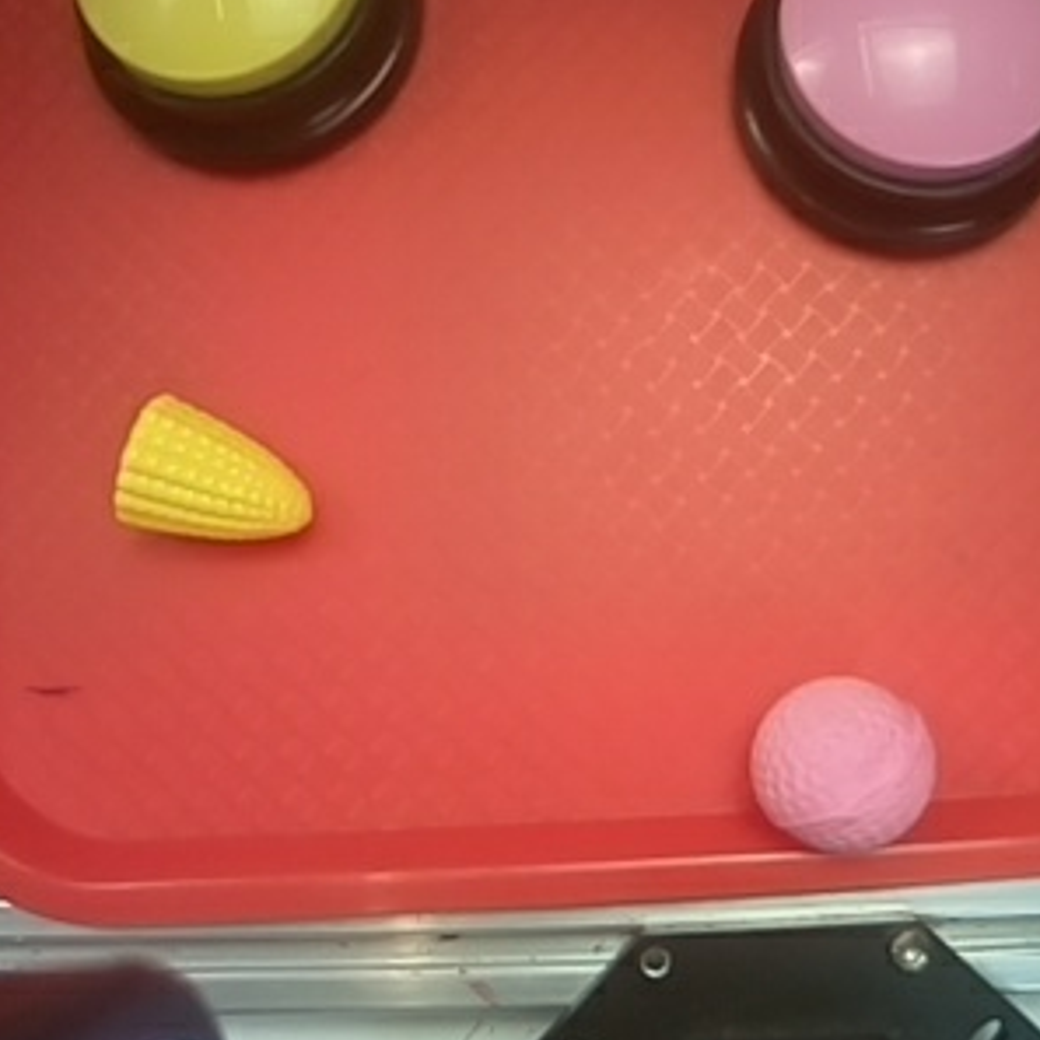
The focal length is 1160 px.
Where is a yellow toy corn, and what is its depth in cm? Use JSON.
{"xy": [204, 474], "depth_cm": 26.3}
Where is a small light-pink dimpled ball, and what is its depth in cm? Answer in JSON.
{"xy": [842, 758], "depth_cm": 24.9}
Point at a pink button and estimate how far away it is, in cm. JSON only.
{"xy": [929, 36], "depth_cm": 25.7}
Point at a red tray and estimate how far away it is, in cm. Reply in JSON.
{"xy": [572, 393], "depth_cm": 28.8}
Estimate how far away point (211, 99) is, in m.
0.269
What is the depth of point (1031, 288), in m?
0.291
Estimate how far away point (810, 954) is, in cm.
26.6
